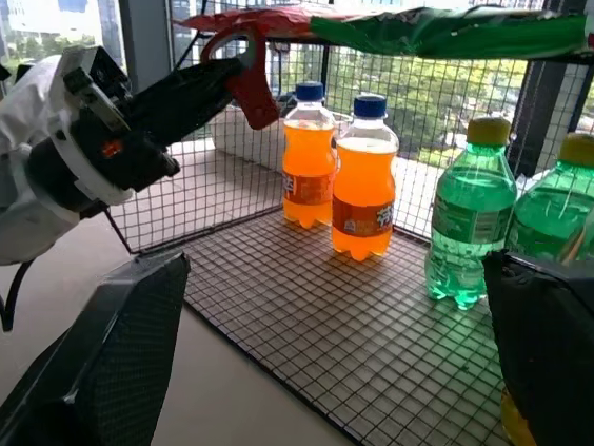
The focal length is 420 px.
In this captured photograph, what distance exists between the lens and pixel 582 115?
67.7cm

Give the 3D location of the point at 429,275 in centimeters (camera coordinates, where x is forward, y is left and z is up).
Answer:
(34.6, -10.9, -4.3)

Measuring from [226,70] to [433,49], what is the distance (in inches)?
4.63

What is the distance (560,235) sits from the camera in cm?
26.3

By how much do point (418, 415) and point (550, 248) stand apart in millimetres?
136

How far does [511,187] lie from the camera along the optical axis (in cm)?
29.9

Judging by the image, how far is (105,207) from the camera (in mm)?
260

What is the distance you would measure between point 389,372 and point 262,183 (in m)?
0.351

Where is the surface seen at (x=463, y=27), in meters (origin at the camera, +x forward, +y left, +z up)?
(0.182, -0.073, 0.085)

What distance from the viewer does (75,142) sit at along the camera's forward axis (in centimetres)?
22.8

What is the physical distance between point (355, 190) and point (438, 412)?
7.53 inches

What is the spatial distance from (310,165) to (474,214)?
0.587ft

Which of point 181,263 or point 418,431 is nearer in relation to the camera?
point 181,263

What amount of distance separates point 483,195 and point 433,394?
0.463 feet

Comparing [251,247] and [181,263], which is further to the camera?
[251,247]

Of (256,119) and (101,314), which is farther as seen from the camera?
(256,119)

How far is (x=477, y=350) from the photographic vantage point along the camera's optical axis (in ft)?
0.954

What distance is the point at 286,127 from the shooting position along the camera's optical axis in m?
0.431

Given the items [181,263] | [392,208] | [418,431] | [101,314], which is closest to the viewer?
[101,314]

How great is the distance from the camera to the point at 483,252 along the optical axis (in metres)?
0.308

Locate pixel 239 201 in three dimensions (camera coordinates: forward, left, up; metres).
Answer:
(0.513, 0.070, 0.026)

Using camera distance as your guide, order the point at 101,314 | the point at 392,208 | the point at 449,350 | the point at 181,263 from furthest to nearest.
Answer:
the point at 392,208 > the point at 449,350 > the point at 181,263 > the point at 101,314

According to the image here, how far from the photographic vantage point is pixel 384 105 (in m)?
0.358
